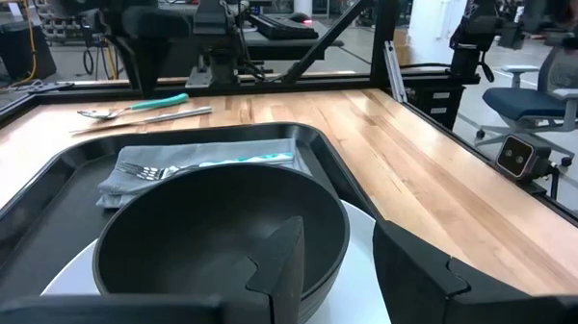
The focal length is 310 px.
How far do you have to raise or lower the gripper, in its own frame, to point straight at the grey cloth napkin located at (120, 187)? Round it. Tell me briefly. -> Go 8 cm down.
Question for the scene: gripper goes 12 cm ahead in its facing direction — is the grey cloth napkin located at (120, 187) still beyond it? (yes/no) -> yes
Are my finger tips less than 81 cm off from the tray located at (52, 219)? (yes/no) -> yes
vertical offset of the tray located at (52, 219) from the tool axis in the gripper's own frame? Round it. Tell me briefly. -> The gripper should go 10 cm down.
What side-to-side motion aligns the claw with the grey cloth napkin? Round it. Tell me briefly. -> That's 22 cm to the left.
